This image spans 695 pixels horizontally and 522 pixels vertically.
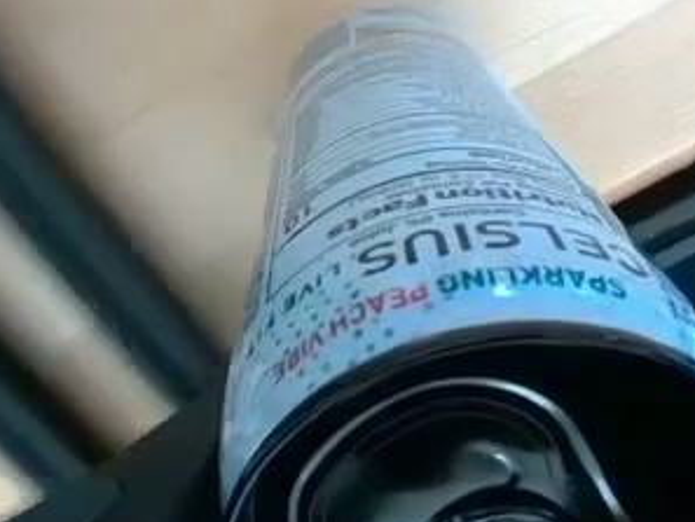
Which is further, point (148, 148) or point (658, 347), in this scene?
point (148, 148)

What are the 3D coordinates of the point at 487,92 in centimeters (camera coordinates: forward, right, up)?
(13.0, 2.4, 2.9)

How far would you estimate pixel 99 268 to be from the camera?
0.762 ft

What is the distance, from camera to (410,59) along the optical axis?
0.484 feet

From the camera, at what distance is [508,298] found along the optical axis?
66mm

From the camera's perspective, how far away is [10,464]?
0.259 meters

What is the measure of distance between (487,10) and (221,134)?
84mm

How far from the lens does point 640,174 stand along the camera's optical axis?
0.778 ft

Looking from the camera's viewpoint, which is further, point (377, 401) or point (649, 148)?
point (649, 148)

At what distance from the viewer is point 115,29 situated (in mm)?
207

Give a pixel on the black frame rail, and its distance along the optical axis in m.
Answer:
[10, 160], 0.215 m

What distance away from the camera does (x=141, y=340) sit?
246mm

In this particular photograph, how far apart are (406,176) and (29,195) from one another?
0.164m

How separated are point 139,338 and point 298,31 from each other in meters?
0.109

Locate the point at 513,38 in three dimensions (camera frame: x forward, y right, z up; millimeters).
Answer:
(214, 47, 63)

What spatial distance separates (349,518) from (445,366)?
0.061 ft

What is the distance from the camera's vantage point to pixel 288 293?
0.082m
